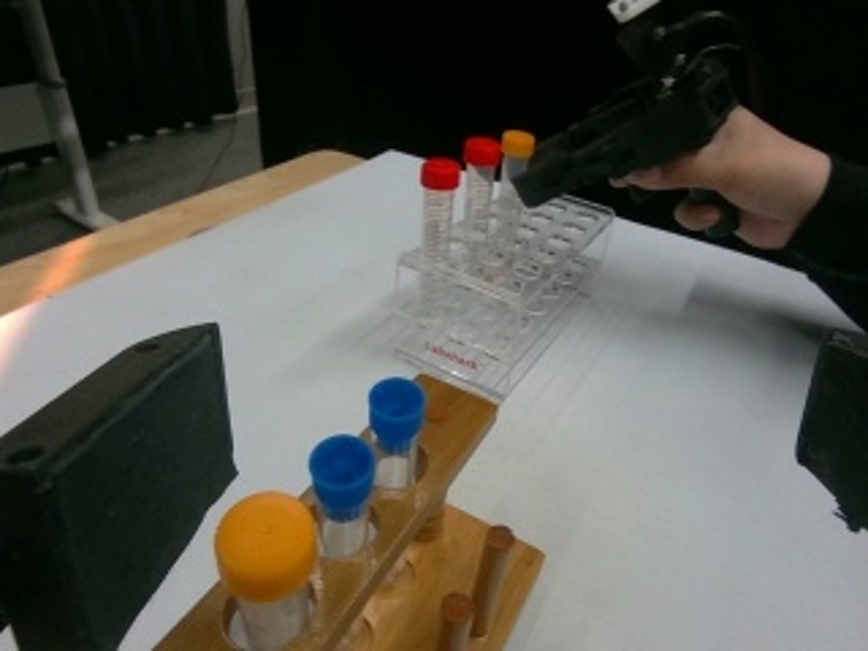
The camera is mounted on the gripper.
1. Looking at a transparency of this image from the side where it reads correctly, is the orange-capped tube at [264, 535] to the left or right?
(a) left
(b) right
a
2. Would the orange-capped tube mostly fit inside a crop of the image's left half?
(a) no
(b) yes
b
